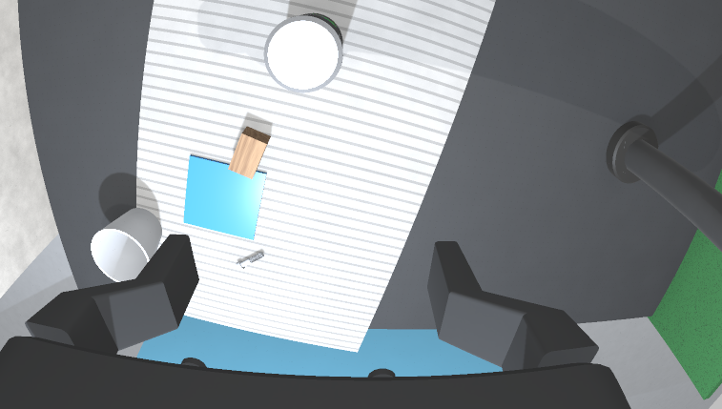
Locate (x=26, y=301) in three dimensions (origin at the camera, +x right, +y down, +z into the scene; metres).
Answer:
(-1.954, 0.571, 1.723)

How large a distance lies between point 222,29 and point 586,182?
518 millimetres

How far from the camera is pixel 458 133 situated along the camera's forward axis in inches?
18.74

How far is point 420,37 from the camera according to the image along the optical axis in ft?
1.375

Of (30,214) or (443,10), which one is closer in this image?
(443,10)

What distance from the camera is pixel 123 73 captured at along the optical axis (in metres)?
0.415

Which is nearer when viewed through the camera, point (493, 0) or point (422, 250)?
point (493, 0)

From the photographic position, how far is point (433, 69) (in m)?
0.437

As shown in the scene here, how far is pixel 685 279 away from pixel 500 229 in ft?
1.470

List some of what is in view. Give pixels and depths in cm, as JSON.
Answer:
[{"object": "can", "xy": [304, 52], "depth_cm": 30.8}, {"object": "block", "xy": [249, 153], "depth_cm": 44.6}, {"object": "cup", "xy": [122, 249], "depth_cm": 50.0}, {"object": "bolt", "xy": [251, 259], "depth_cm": 54.0}, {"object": "tile", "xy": [222, 197], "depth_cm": 49.7}]

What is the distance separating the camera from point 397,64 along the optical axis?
0.433 m

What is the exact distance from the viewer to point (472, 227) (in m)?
0.541

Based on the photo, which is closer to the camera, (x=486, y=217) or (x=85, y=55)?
(x=85, y=55)

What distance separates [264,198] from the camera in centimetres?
50.6

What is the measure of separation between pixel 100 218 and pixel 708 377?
1.055 m

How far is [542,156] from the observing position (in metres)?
0.494

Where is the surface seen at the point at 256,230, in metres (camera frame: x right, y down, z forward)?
(-0.141, 0.035, 0.528)

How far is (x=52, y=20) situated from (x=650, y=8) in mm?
783
